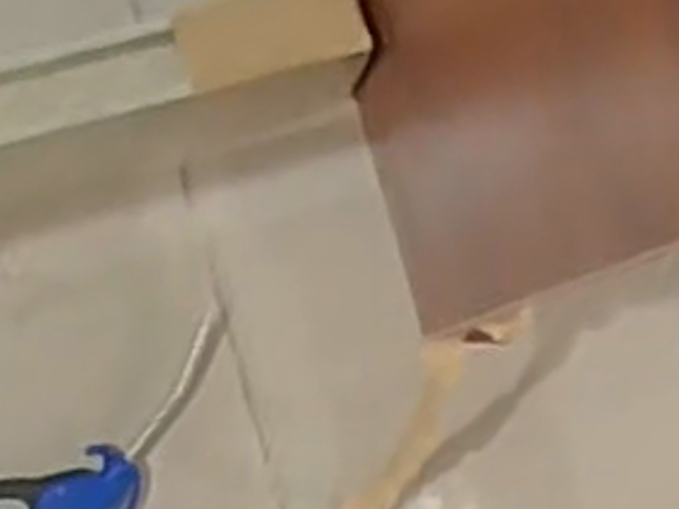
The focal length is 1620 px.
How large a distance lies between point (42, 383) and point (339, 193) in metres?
0.234

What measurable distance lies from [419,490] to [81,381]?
9.28 inches

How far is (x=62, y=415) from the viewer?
1.087 meters

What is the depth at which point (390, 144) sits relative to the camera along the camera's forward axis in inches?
33.44

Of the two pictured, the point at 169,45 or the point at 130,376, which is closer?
the point at 169,45

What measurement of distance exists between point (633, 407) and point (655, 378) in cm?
2.5

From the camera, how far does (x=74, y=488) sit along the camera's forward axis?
106.3cm

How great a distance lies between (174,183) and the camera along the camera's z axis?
3.502 ft

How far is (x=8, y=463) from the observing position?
3.564 ft

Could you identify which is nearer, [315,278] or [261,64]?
[261,64]

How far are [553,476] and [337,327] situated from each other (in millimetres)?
176

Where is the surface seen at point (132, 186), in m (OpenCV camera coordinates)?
(-0.134, -0.044, 1.065)

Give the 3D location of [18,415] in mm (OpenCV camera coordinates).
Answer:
(-213, 107, 1090)

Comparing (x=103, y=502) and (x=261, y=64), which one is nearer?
(x=261, y=64)

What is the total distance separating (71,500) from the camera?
106.0 cm

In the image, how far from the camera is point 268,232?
42.23 inches

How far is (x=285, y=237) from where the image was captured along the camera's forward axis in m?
1.072

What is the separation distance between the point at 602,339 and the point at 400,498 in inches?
6.68

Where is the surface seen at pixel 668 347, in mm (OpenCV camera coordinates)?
(221, 62, 1082)

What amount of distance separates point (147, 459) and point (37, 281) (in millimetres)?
137

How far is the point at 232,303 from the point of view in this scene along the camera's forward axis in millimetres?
1080
